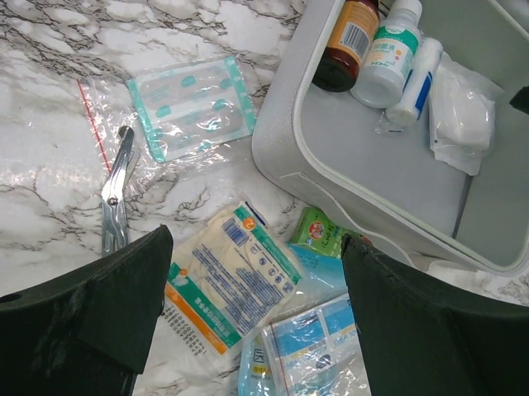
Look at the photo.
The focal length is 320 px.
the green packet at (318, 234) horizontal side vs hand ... right
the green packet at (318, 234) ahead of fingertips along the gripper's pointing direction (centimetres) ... 7.4
